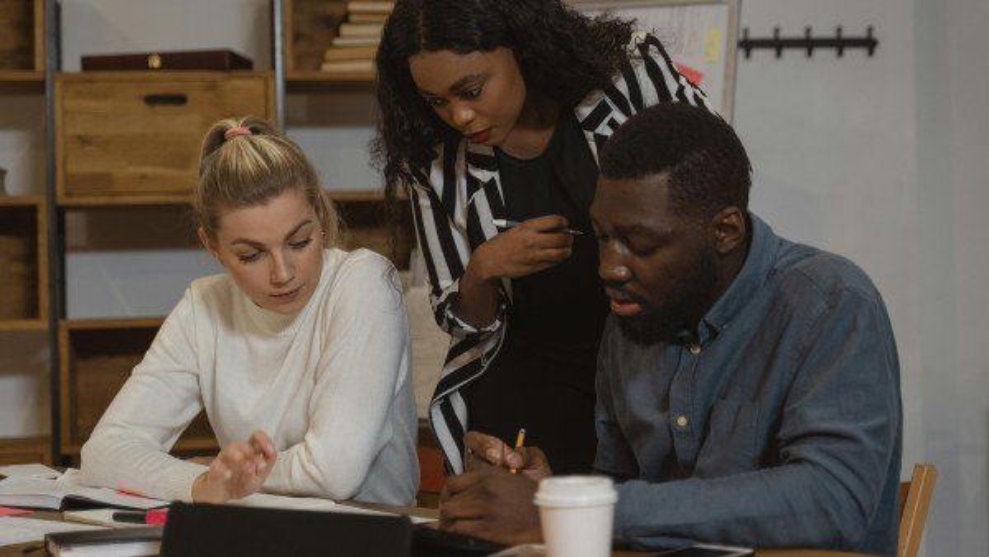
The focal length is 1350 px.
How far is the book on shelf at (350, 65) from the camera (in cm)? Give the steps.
Edges: (320, 66), (375, 66)
Physical size parallel to the image plane ≈ 15.4 cm
Apparent size = 375 − 320 = 55 px
Distance from the camera = focal length × physical size / apparent size = 1350 × 15.4 / 55 = 378.0 cm
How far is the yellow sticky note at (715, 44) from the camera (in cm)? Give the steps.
Edges: (714, 26), (712, 62)
Physical size parallel to the image plane ≈ 9.0 cm
Apparent size = √((714 − 712)² + (62 − 26)²) = 36 px
Distance from the camera = focal length × physical size / apparent size = 1350 × 9.0 / 36 = 337.5 cm
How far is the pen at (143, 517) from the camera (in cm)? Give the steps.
Edges: (113, 520), (167, 516)
Physical size parallel to the image plane ≈ 6.2 cm
Apparent size = √((167 − 113)² + (520 − 516)²) = 54 px
Distance from the camera = focal length × physical size / apparent size = 1350 × 6.2 / 54 = 155.0 cm
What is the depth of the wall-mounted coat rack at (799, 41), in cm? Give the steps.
Edges: (737, 42), (878, 40)
Physical size parallel to the image plane ≈ 38.1 cm
Apparent size = √((878 − 737)² + (42 − 40)²) = 141 px
Distance from the camera = focal length × physical size / apparent size = 1350 × 38.1 / 141 = 364.8 cm
